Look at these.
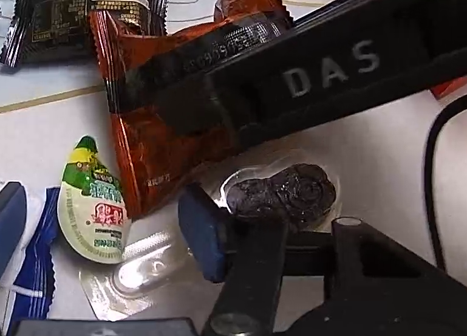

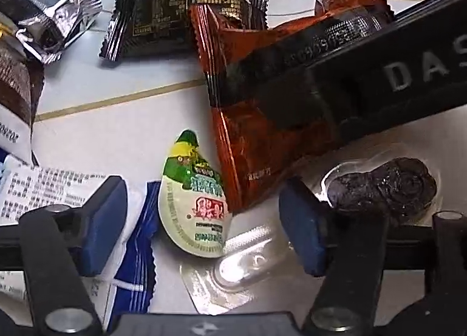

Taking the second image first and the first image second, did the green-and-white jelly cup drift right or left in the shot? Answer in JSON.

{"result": "left"}

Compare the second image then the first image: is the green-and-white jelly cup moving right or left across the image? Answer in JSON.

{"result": "left"}

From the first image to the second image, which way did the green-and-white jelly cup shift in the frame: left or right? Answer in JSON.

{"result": "right"}

